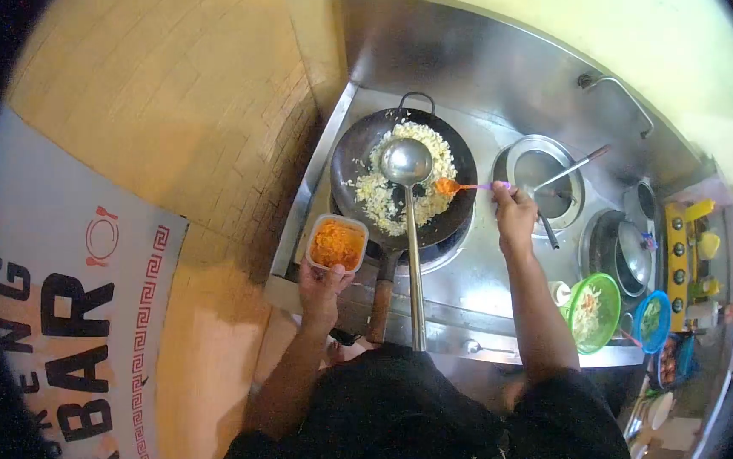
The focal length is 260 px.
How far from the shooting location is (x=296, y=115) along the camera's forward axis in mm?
948

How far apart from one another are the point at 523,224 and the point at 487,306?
361mm

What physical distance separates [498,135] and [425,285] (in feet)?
1.743

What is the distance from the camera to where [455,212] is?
0.614 meters

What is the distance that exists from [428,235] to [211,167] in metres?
0.596

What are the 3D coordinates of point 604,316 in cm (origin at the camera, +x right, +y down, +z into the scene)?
(70.3, 26.9, 50.7)

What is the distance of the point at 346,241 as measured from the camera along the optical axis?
1.596 ft

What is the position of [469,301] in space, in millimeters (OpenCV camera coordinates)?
(271, 194, 641)

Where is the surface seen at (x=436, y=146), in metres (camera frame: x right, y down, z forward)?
(0.180, -0.217, 0.645)

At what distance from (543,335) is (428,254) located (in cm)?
33.3

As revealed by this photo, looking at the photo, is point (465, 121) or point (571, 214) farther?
point (465, 121)

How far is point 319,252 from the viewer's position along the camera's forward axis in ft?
1.540

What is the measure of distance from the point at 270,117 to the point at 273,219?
432 millimetres

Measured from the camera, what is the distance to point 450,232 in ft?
1.953

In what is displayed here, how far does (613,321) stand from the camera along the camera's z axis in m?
0.471

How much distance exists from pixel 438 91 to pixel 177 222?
2.898 ft

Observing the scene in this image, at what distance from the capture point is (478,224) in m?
0.671

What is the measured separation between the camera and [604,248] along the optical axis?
574 millimetres

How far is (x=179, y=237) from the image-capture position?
0.557m
